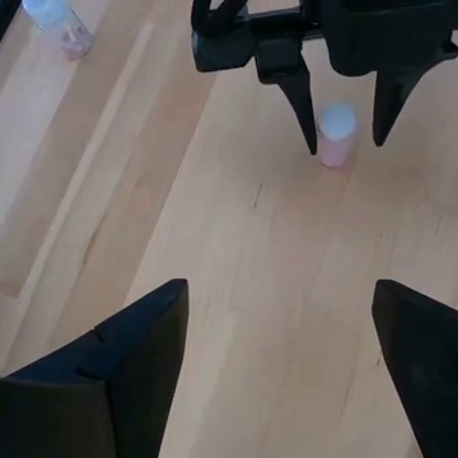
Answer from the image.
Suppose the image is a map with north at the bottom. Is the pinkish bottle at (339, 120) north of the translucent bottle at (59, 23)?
yes
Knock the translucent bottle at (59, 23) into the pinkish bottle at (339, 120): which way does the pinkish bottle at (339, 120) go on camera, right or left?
right
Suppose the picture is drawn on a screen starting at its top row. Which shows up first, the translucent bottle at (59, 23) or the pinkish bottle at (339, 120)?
the translucent bottle
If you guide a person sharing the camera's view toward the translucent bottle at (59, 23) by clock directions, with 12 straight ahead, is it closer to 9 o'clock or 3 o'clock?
9 o'clock
